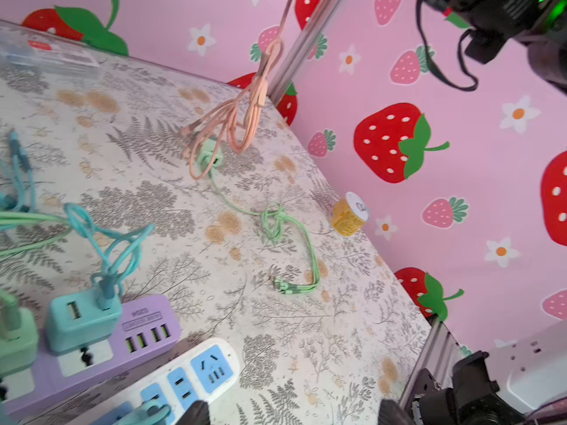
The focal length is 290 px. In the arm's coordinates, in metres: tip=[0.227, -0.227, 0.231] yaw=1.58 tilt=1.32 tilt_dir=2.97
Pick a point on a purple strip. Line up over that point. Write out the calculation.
Purple strip: at (142, 331)
Where the gripper would land: below the image
Offset right in the image: about -0.035 m
Offset up in the image: about 0.110 m
Image right, in the arm's axes = (cos(yaw), sin(yaw)) = (cos(1.58), sin(1.58)) = (-0.009, 1.000)
Image up, in the arm's axes = (-sin(yaw), cos(yaw)) = (-1.000, -0.009)
Move = offset right * image right + offset up * image up = -0.035 * (-0.009, 1.000) + 0.110 * (-1.000, -0.009) = (-0.110, -0.036) m
Goal = tip + move = (0.227, -0.227) + (-0.110, -0.036) = (0.117, -0.263) m
Length of the move = sqrt((-0.110)^2 + (-0.036)^2) = 0.116 m
Lined up before the move (within 0.02 m)? 0.116 >= 0.02, so no
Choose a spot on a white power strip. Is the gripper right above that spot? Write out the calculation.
White power strip: at (211, 371)
Where the gripper would land: below the image
Offset right in the image: about 0.037 m
Offset up in the image: about 0.095 m
Image right, in the arm's axes = (cos(yaw), sin(yaw)) = (cos(1.58), sin(1.58)) = (-0.009, 1.000)
Image up, in the arm's axes = (-sin(yaw), cos(yaw)) = (-1.000, -0.009)
Move = offset right * image right + offset up * image up = 0.037 * (-0.009, 1.000) + 0.095 * (-1.000, -0.009) = (-0.095, 0.036) m
Goal = tip + move = (0.227, -0.227) + (-0.095, 0.036) = (0.132, -0.191) m
Length of the move = sqrt((-0.095)^2 + 0.036^2) = 0.102 m
Lined up (within 0.02 m)? 0.102 >= 0.02, so no
